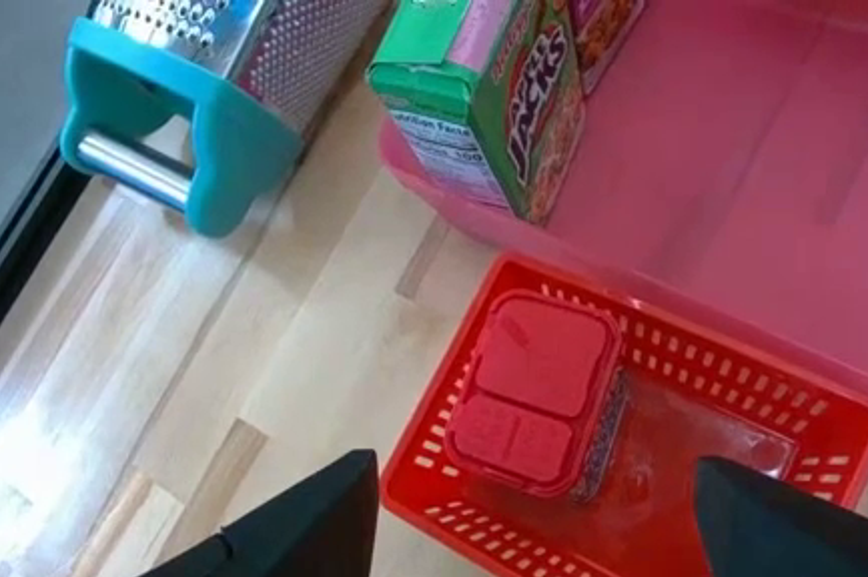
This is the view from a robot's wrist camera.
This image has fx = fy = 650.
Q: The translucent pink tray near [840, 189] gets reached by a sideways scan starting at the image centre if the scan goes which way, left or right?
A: right
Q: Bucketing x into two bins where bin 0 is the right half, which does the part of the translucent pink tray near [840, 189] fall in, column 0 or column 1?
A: column 0
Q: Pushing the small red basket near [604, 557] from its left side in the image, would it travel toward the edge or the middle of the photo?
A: the edge
